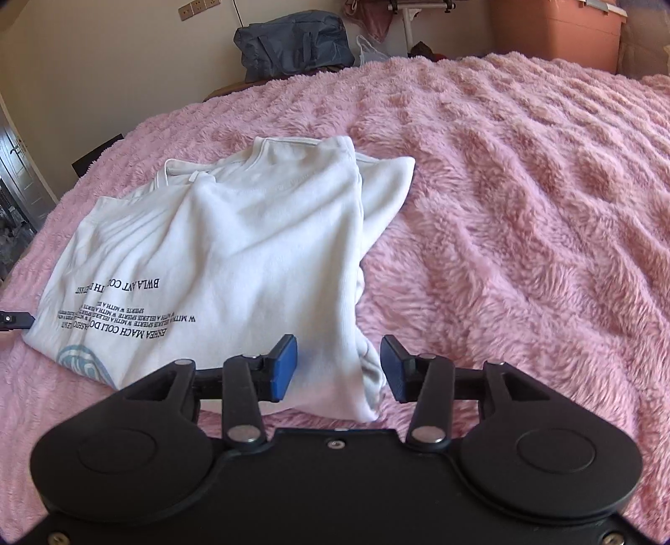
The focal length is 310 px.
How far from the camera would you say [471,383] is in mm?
85

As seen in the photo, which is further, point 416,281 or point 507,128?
point 507,128

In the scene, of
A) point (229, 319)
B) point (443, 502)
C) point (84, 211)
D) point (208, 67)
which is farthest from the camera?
point (208, 67)

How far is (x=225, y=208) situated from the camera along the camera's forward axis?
0.289 meters

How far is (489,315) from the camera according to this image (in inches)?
6.66

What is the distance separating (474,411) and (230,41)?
180.0 cm

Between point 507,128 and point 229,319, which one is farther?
point 507,128

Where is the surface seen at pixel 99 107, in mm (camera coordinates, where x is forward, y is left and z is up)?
(1453, 1625, 1121)

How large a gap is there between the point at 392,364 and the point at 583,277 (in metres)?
0.172

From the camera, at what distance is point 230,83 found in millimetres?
1415

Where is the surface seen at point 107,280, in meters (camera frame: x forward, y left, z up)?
(0.268, 0.244, -0.011)

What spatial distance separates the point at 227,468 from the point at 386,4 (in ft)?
5.329

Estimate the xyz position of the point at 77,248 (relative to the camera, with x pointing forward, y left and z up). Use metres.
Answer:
(0.354, 0.395, 0.033)

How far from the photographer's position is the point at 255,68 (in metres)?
1.180

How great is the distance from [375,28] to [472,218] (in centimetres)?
142.4

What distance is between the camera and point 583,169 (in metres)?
0.230

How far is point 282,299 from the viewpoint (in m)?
0.202

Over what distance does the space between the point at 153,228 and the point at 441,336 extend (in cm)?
31.6

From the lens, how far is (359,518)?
0.122 feet

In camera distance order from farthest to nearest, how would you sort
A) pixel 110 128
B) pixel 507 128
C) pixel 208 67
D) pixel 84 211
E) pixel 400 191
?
pixel 110 128 → pixel 208 67 → pixel 84 211 → pixel 507 128 → pixel 400 191

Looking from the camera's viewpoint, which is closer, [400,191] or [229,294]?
[229,294]

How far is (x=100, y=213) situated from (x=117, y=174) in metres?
0.199

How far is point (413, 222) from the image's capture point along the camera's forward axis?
0.241 meters
